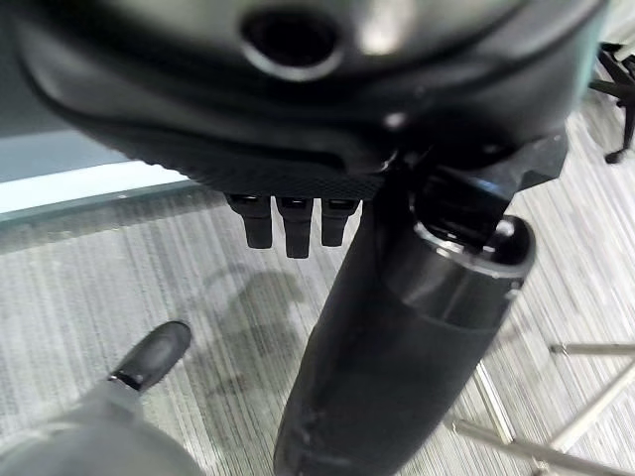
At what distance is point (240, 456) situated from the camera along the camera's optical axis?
1.769 ft

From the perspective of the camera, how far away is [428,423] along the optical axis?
0.234 feet

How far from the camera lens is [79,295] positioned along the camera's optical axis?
522mm

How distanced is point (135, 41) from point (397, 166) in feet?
0.155

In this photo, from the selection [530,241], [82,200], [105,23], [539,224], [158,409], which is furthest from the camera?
[539,224]

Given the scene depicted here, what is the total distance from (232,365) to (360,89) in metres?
0.610

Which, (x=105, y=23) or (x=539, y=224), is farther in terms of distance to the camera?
(x=539, y=224)

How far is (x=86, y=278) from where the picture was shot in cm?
53.2

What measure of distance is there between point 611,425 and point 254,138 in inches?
49.00

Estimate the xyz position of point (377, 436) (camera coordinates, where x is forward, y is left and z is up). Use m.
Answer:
(0.075, -0.011, -0.046)

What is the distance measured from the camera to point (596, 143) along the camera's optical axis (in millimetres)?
1230

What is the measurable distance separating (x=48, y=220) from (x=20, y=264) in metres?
0.086

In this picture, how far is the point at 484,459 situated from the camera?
0.688 meters

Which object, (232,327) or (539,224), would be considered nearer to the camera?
(232,327)

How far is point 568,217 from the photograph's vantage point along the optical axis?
1035 mm

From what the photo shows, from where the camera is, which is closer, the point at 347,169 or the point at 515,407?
the point at 347,169

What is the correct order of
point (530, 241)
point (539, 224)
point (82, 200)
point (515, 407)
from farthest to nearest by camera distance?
point (539, 224) > point (515, 407) > point (82, 200) > point (530, 241)

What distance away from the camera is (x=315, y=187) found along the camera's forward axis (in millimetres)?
73

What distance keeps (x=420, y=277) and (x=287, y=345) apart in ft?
1.945

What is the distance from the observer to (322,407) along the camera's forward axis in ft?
0.253

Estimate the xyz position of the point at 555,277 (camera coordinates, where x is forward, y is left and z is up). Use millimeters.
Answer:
(931, -687, -84)

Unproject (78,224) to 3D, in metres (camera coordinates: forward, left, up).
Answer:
(0.545, 0.457, 0.046)

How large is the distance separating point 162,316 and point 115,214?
213 mm
